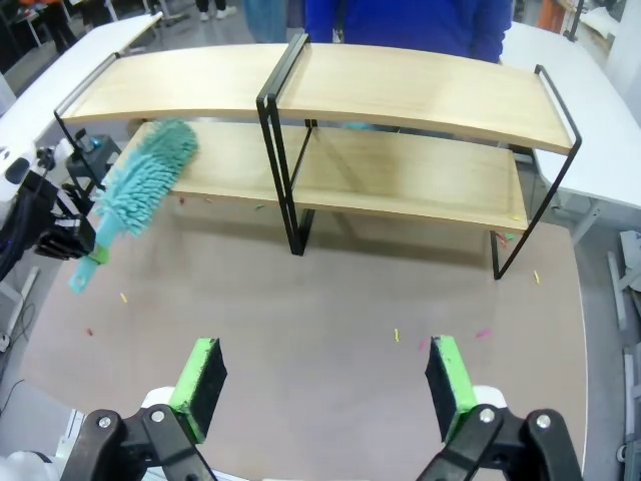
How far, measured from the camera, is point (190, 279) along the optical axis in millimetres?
699

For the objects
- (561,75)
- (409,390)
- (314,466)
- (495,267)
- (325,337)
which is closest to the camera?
(314,466)

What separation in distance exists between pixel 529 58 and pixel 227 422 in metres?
1.55

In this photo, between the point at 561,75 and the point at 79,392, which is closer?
the point at 79,392

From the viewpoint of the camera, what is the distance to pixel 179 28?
10.728 ft

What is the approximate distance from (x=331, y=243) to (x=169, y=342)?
1.221ft

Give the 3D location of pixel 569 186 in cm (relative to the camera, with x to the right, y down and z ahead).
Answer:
(64.4, -15.8, 77.2)

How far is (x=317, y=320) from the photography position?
2.096 feet

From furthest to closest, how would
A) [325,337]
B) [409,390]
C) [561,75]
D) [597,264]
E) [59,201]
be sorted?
1. [59,201]
2. [597,264]
3. [561,75]
4. [325,337]
5. [409,390]

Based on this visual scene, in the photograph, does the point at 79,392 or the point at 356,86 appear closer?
the point at 356,86

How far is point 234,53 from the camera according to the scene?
53.0cm

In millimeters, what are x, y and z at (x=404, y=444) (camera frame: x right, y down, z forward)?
(134, 315, 512)

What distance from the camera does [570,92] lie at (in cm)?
100.8

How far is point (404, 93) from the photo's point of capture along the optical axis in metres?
0.43

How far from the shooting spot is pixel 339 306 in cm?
65.0

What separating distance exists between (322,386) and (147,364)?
1.084 feet

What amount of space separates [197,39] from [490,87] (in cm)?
348.7

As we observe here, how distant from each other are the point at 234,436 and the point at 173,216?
0.50m

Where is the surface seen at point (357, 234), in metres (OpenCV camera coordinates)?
(0.074, -0.026, 0.730)

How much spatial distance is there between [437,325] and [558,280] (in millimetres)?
295

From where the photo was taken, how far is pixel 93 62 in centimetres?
138.5

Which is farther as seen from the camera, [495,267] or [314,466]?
[495,267]

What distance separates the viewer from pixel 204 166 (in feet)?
2.10
